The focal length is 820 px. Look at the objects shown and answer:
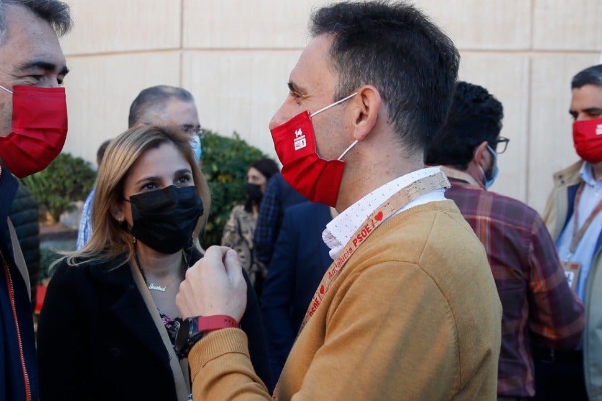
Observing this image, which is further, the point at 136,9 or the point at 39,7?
the point at 136,9

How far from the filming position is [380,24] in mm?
1841

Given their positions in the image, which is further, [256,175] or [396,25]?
[256,175]

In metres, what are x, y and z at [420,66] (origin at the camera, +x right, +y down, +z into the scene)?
(0.26, -0.29, 1.83)

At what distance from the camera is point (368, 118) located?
1.79m

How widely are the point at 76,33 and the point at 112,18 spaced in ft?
2.02

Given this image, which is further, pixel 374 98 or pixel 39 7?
pixel 39 7

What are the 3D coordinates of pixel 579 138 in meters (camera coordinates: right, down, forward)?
(1.36, -0.30, 4.13)

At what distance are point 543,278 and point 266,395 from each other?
5.91 ft

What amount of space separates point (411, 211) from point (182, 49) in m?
8.71

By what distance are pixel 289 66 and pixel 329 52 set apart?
26.0 feet

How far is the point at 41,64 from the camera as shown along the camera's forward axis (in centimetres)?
210

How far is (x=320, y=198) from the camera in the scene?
6.37 ft

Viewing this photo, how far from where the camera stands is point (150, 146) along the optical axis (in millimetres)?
3009

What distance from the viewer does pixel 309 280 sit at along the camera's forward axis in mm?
3916

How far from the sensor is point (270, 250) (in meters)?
6.16

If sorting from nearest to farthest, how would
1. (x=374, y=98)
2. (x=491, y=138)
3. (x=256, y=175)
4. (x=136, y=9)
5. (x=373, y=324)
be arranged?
(x=373, y=324), (x=374, y=98), (x=491, y=138), (x=256, y=175), (x=136, y=9)

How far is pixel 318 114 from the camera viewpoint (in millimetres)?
1864

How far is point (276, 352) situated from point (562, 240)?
1.56 m

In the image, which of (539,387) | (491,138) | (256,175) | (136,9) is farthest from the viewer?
(136,9)

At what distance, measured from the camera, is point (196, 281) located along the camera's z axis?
1803mm

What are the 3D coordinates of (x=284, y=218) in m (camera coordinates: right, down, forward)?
(-0.09, 0.09, 4.15)

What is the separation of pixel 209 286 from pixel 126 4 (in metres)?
9.13
